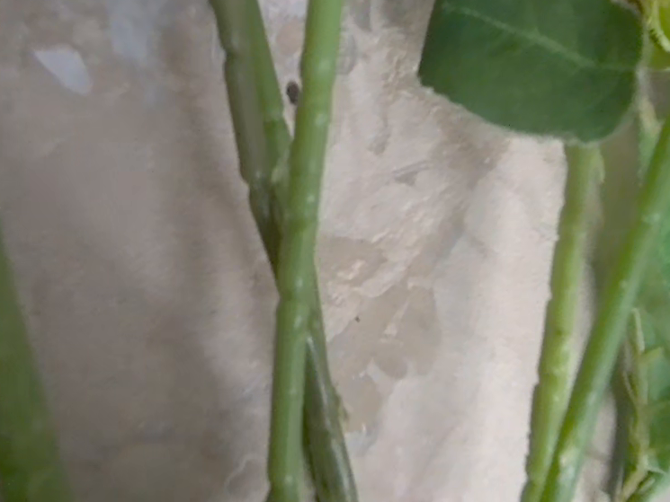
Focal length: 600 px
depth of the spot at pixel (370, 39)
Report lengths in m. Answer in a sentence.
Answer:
The spot at pixel (370, 39) sits 0.115 m from the camera.
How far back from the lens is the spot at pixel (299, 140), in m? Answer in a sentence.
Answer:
From where the picture was taken, the spot at pixel (299, 140) is about 0.097 m away.
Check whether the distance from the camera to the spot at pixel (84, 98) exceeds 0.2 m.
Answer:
No.
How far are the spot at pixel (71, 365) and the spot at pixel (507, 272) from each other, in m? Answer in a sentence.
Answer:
The spot at pixel (507, 272) lies at a distance from the spot at pixel (71, 365) of about 0.099 m.
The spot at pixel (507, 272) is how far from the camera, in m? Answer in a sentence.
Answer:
The camera is separated from the spot at pixel (507, 272) by 0.145 m.
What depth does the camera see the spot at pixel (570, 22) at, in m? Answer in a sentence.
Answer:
From the viewpoint of this photo, the spot at pixel (570, 22) is 0.101 m away.
